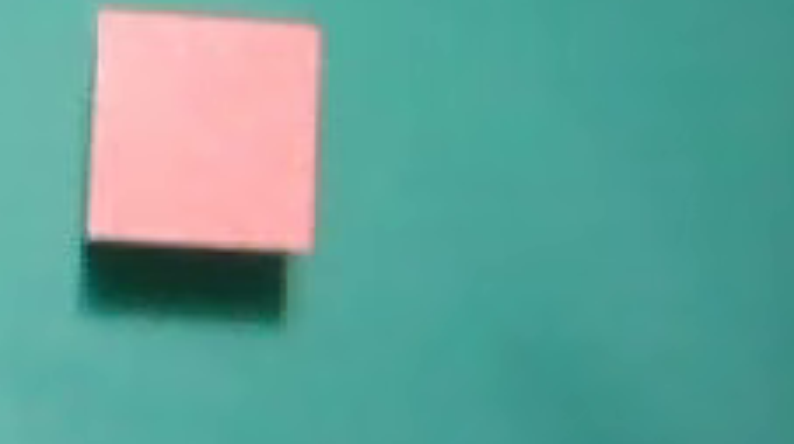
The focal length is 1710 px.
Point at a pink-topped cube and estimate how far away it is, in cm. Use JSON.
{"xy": [211, 103], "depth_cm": 23.9}
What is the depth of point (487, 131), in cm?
27.2
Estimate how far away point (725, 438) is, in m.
0.270
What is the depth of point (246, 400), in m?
0.264
